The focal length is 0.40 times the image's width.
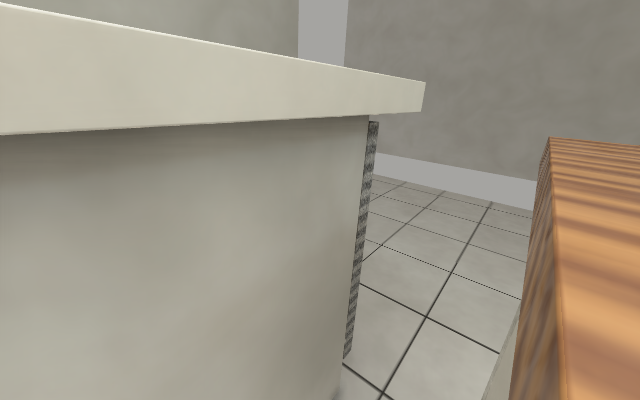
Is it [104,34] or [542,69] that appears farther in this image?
[542,69]

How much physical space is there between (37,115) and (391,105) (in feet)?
1.450

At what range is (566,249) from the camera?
0.117 meters

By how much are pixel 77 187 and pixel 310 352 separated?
0.579m

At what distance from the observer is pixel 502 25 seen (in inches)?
124.01

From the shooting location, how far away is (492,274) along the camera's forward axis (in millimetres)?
1486

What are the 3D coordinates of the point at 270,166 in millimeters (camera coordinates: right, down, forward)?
(-69, -47, 380)

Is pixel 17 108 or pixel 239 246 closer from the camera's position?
pixel 17 108

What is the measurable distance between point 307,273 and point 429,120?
3.959 metres

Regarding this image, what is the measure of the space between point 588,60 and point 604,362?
13.541 ft

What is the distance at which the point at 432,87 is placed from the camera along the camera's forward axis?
3.776 meters

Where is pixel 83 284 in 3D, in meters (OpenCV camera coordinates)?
(-0.211, 0.075, 0.241)

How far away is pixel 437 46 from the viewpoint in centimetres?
361.0

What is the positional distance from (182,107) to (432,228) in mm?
2023

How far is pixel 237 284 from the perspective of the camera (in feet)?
1.280

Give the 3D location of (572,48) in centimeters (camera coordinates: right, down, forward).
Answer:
(265.8, -159.5, 285.2)

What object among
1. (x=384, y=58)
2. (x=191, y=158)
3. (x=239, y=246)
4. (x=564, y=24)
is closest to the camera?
(x=191, y=158)

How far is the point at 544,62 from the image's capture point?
3012 millimetres

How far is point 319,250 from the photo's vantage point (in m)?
0.544

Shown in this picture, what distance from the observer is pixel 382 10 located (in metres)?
3.921

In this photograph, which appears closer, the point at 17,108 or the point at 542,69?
the point at 17,108

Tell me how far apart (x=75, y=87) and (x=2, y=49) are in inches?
1.12

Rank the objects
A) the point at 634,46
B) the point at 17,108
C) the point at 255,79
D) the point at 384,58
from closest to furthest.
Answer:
1. the point at 17,108
2. the point at 255,79
3. the point at 634,46
4. the point at 384,58
